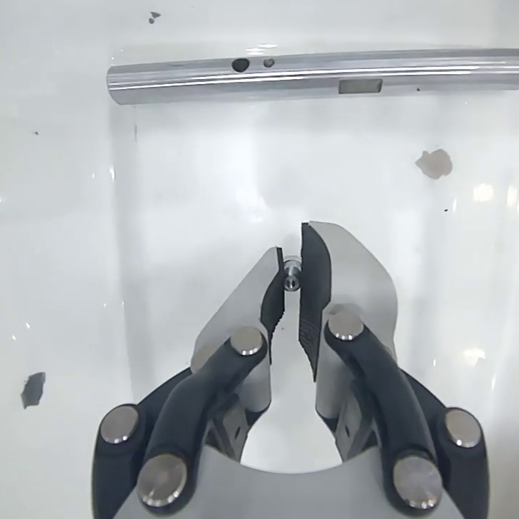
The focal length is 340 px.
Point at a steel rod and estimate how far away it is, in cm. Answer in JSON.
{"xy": [317, 75], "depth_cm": 13.1}
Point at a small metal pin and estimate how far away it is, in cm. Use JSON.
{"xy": [290, 276], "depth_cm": 12.0}
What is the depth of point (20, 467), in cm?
17.4
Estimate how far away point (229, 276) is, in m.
0.155
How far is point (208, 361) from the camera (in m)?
0.079
